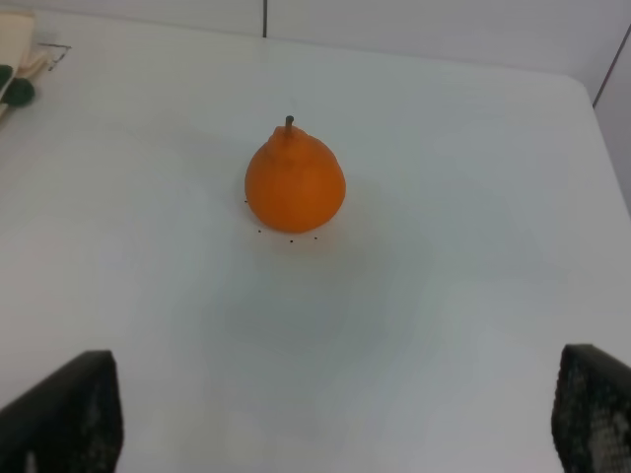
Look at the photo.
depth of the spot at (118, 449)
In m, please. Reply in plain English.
Maybe 0.12m.
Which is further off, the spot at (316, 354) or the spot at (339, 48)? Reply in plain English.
Looks like the spot at (339, 48).
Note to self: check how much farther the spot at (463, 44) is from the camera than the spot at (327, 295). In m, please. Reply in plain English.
0.22m behind.
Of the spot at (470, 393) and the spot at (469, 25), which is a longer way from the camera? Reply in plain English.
The spot at (469, 25) lies farther out.
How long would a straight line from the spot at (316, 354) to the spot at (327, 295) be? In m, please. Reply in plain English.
Close to 0.05m.
